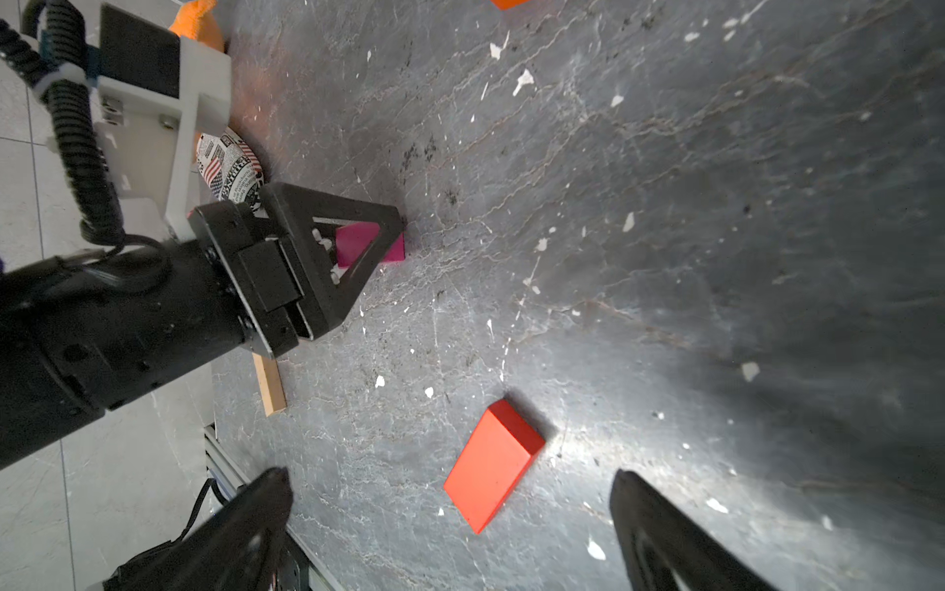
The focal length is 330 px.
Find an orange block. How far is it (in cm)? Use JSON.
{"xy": [503, 446], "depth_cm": 15.9}
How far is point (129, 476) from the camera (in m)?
0.55
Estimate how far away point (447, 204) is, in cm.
19.2
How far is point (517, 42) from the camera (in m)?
0.16
